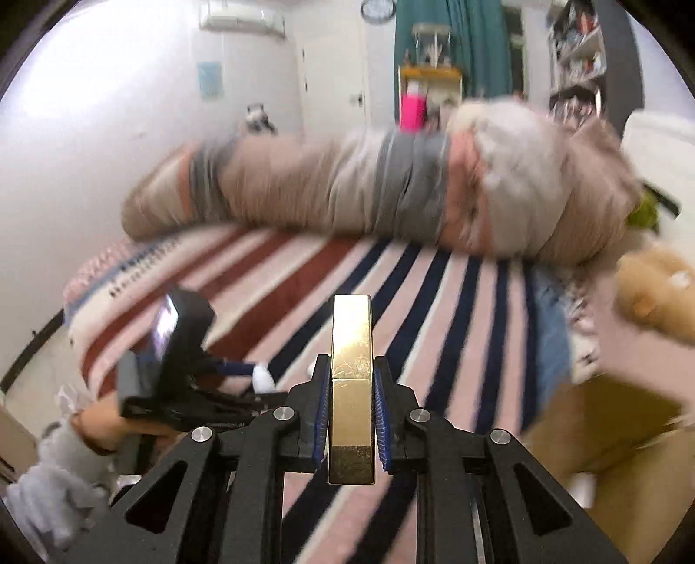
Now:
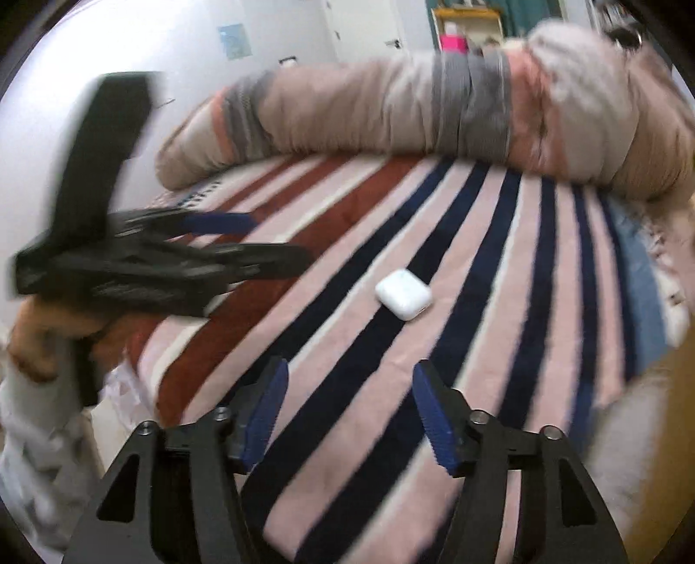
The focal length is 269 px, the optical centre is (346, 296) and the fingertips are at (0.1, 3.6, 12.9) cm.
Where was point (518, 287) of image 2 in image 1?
[427, 366]
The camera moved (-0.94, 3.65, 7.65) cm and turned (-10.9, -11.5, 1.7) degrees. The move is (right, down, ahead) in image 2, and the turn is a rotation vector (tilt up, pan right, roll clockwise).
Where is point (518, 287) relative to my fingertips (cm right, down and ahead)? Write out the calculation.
Same point in image 1: (427, 366)
Lens distortion: too large to triangulate
Depth by eye ~ 24.5 cm
Right of the camera ~ 18.5 cm
Down from the camera ~ -0.9 cm
Offset = (right, down, depth) - fingertips = (18.5, -0.9, 24.5) - (0.1, 3.6, 12.9) = (18.4, -4.5, 11.6) cm
Between the fingers? no
